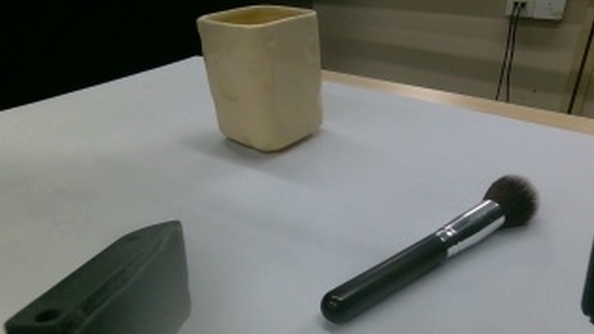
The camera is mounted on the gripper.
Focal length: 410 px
Verify: width of the cup > 2in? (yes/no)
=> yes
What's the end-to-end length of the cup, in inches?
=> 5.4in
Between the cup and the round powder brush, which is at greater depth?
=> the cup
